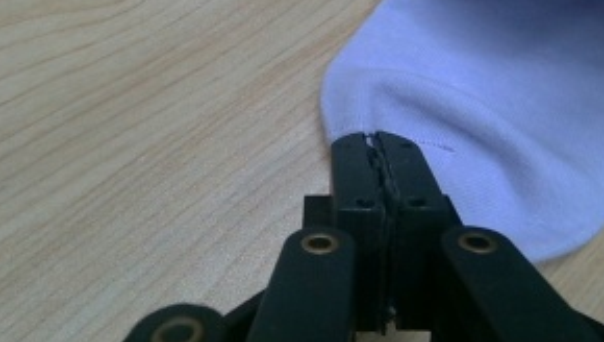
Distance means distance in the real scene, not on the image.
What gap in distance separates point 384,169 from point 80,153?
76mm

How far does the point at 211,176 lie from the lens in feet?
0.375

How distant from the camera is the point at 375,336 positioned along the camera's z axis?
97mm

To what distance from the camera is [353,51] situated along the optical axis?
5.02 inches

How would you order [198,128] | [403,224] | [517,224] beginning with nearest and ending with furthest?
[403,224] < [517,224] < [198,128]

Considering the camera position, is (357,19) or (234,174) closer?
(234,174)

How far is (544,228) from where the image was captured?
0.310 ft

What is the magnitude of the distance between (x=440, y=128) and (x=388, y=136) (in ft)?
0.052

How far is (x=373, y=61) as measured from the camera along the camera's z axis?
0.378 ft

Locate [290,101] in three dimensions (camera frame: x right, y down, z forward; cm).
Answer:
(-0.3, -1.9, 12.4)

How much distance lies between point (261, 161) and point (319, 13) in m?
0.053

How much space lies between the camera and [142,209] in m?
0.110

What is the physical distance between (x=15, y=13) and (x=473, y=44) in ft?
0.430

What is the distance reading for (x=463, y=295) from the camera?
0.202 feet

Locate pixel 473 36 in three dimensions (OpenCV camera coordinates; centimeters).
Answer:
(4.8, -3.8, 12.3)

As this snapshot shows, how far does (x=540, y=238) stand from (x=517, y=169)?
1.5 cm

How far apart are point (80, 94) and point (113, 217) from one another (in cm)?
3.7

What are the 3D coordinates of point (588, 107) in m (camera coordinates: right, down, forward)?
(0.073, -0.016, 0.111)

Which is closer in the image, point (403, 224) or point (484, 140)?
point (403, 224)

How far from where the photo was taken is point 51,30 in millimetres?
129

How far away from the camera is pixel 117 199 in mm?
111

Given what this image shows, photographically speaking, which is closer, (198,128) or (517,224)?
(517,224)

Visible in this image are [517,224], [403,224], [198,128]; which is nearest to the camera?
[403,224]
